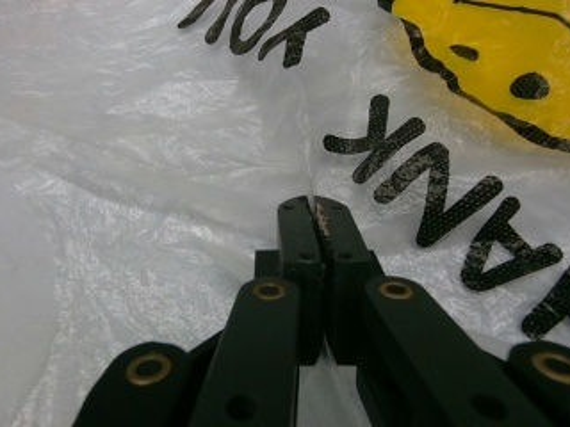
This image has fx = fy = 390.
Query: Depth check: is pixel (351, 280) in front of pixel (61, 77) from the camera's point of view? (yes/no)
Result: Yes.
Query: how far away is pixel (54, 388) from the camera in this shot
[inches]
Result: 3.8
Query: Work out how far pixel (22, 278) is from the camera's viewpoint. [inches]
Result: 4.4
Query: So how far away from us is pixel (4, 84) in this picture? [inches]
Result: 6.1
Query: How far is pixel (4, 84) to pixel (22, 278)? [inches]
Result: 3.6
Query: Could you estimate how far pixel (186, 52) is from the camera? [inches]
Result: 6.5
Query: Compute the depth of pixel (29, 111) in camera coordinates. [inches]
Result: 5.8
